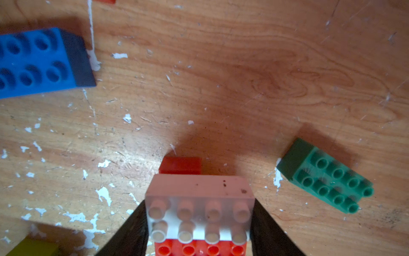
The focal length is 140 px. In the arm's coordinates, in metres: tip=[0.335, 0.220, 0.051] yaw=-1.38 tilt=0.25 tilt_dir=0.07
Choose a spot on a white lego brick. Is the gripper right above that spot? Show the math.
White lego brick: at (199, 206)
Where the gripper would land: (201, 206)
Gap right in the picture ~ -0.002 m
Gap up in the picture ~ 0.011 m
Picture right, in the arm's axes = (cos(yaw), sin(yaw)) = (cos(-1.38), sin(-1.38)) = (0.190, -0.982)
Picture up, in the arm's axes = (-sin(yaw), cos(yaw)) = (0.982, 0.190)
Move = gap right * picture right + gap up * picture up = -0.002 * (0.190, -0.982) + 0.011 * (0.982, 0.190) = (0.010, 0.004) m
Target = tip + move = (0.335, 0.220) + (0.010, 0.004) = (0.345, 0.224) m
Distance to move = sqrt(0.010**2 + 0.004**2) = 0.011 m
Lined up (within 0.02 m)? 0.011 < 0.02, so yes
